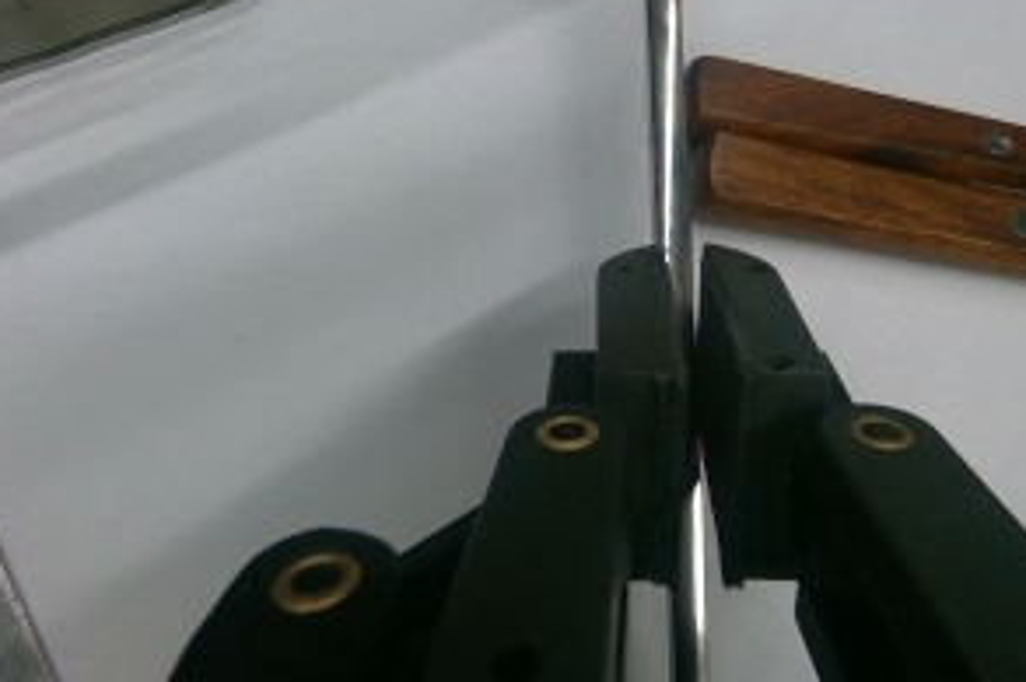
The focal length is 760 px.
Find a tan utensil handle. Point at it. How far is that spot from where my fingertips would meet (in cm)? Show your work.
Where the fingertips would meet: pixel (677, 312), depth: about 11.4 cm
Tan utensil handle: pixel (789, 190), depth: about 13.5 cm
Ahead = object depth - fingertip depth = 13.5 - 11.4 = 2.1 cm
Right of the fingertips: about 2.2 cm
Down from the fingertips: about -2.0 cm
Total distance = sqrt(ahead^2 + right^2 + down^2) = sqrt(2.1^2 + 2.2^2 + (-2.0)^2) = 3.6 cm
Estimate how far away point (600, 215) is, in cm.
13.9
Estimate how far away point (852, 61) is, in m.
0.17
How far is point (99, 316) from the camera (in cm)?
11.6
